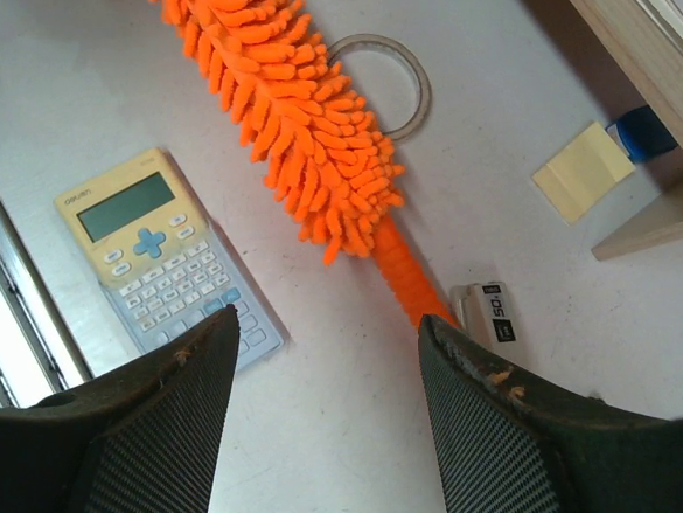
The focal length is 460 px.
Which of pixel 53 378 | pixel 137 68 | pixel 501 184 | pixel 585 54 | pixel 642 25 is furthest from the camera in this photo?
pixel 585 54

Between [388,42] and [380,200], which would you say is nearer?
[380,200]

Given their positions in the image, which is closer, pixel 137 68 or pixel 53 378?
pixel 53 378

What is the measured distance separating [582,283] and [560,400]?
32.3 cm

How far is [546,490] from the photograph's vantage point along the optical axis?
65 millimetres

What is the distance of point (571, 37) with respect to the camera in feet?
1.364

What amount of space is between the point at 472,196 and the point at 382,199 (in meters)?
0.107

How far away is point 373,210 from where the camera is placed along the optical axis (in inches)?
11.30

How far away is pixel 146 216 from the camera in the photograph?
0.303 metres

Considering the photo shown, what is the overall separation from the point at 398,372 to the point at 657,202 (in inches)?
10.06

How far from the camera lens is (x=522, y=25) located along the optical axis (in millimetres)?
409

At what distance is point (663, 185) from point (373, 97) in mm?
263

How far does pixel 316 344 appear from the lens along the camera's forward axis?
32.0 centimetres

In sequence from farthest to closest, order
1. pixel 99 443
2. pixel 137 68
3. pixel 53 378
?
1. pixel 137 68
2. pixel 53 378
3. pixel 99 443

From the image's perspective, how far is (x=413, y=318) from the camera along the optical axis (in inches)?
12.46

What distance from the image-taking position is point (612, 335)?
0.362 m

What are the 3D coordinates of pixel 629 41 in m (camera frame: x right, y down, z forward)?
(0.164, -0.122, 0.267)

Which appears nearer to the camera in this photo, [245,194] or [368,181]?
[368,181]

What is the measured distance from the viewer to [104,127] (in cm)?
32.6

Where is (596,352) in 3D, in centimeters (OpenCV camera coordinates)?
(19.7, 7.4, 35.7)

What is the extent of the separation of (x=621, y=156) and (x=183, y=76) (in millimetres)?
357

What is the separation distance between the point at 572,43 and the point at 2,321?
49.7 centimetres

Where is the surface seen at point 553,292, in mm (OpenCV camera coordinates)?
(165, 28, 361)
